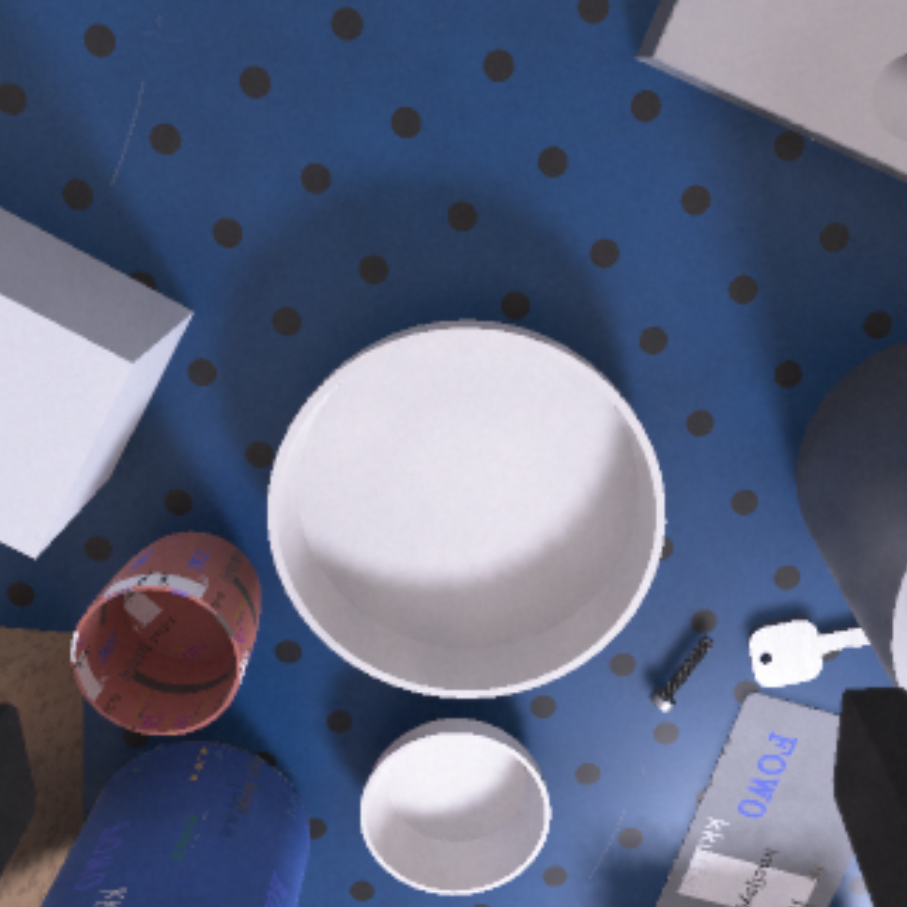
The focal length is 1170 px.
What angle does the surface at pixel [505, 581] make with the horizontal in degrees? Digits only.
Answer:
0
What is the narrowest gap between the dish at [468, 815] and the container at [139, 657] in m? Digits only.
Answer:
0.050
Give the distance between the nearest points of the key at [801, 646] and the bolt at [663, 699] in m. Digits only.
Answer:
0.011
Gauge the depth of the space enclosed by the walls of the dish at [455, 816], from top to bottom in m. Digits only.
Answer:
0.016
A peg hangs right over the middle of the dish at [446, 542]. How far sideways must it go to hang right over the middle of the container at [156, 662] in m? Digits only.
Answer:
0.085
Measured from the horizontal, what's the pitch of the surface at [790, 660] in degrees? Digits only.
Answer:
0
